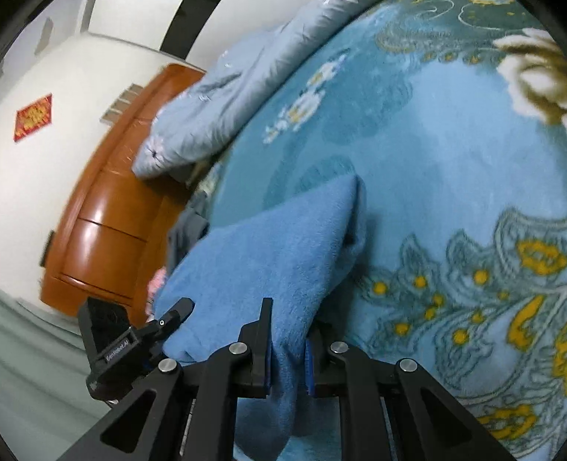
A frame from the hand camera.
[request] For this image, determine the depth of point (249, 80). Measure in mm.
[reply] 567 mm
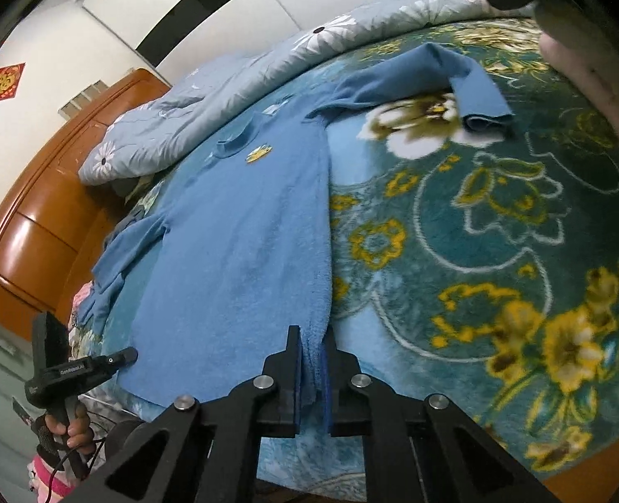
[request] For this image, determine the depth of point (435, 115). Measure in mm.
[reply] 186 mm
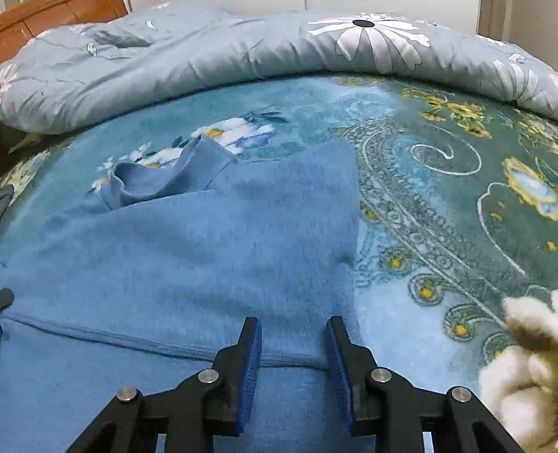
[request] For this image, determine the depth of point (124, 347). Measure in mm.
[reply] 124 mm
